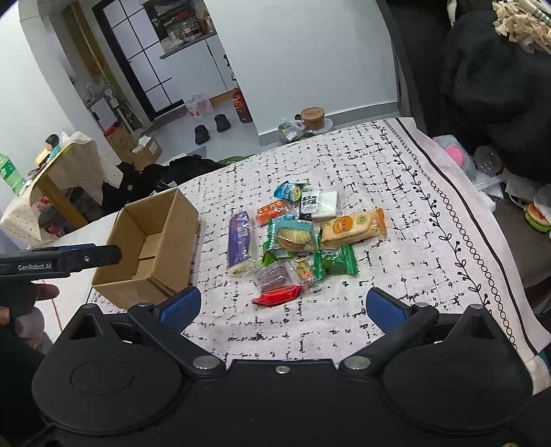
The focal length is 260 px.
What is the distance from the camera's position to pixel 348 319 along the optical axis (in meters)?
0.298

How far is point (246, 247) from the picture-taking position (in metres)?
0.399

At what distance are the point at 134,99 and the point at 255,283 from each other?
3.328 m

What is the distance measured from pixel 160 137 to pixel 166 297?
8.103 feet

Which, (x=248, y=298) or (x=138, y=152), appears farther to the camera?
(x=138, y=152)

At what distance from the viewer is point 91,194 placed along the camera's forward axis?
116.8cm

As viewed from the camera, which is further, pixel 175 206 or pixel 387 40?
pixel 387 40

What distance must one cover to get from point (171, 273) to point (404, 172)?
16.60 inches

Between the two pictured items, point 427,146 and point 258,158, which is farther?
point 258,158

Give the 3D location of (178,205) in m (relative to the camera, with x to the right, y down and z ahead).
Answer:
(-0.187, -0.040, 0.437)

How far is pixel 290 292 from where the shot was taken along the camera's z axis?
1.073 feet

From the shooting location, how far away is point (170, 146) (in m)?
2.052

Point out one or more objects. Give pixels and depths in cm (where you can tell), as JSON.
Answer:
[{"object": "orange cracker pack", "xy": [353, 226], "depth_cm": 35.3}, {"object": "long purple pack", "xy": [239, 241], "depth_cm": 40.7}, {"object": "patterned tablecloth", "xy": [396, 205], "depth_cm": 38.2}, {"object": "empty open cardboard box", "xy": [151, 247]}]

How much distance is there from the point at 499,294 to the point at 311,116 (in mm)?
1285

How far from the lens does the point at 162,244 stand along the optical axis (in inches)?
14.46

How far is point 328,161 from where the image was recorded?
486mm

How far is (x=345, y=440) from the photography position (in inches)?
1.30

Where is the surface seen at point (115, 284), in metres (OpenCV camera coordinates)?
(-0.261, 0.089, 0.335)
